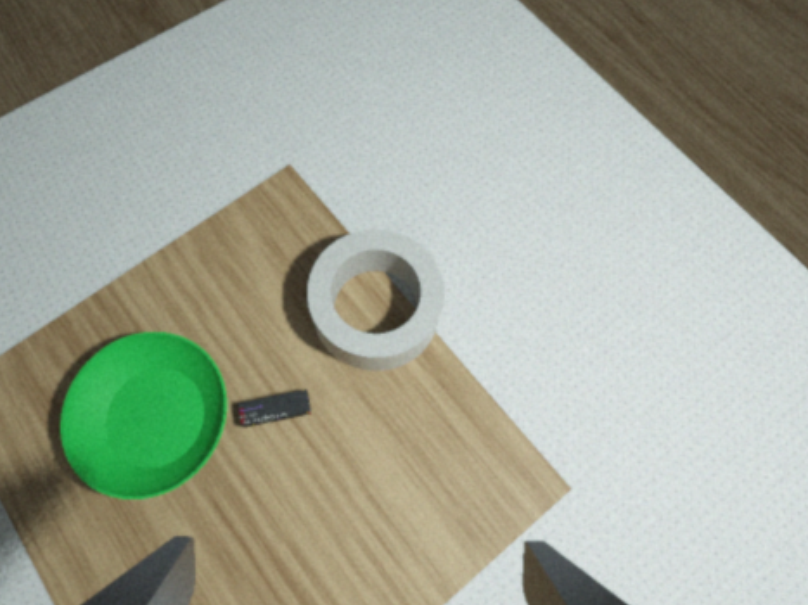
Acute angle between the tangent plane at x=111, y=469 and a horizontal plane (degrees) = 44
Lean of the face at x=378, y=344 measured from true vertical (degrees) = 90
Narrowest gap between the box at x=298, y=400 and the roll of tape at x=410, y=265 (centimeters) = 3.9
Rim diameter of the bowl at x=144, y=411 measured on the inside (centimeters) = 13.0
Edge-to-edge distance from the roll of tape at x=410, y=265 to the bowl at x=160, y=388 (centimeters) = 8.7
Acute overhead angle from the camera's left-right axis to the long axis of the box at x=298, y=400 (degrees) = 13
